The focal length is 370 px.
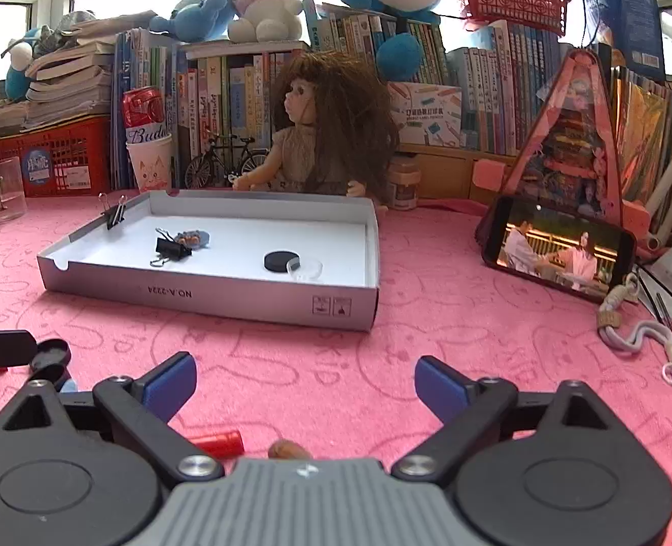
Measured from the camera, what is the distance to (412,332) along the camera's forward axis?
0.892ft

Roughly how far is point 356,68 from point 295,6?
24.1 centimetres

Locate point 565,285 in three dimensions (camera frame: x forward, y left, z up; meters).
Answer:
(0.335, -0.235, -0.014)

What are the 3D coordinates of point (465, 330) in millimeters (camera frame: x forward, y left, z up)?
(276, -100, -43)

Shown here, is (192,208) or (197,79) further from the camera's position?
(197,79)

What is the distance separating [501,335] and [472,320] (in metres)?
0.027

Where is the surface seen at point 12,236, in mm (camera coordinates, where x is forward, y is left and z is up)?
(393, 460, 50)

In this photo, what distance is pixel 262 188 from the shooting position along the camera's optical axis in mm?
515

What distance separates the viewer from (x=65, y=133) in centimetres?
53.9

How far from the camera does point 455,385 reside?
0.099 meters

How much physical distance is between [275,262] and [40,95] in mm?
622

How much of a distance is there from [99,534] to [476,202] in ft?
1.947

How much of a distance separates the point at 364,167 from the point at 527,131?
322 mm

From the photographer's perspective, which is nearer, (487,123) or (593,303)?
(593,303)

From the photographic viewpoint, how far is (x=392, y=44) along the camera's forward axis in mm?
504

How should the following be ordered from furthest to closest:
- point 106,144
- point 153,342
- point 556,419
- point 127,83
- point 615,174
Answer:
point 106,144 → point 127,83 → point 615,174 → point 153,342 → point 556,419

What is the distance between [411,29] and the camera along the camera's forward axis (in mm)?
517

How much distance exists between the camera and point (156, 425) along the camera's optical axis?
65mm

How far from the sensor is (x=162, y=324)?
255 mm

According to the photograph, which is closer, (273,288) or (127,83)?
(273,288)

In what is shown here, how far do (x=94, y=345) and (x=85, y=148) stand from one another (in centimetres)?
52.0

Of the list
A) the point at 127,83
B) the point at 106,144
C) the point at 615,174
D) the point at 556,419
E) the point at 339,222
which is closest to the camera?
the point at 556,419

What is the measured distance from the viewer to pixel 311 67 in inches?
16.73
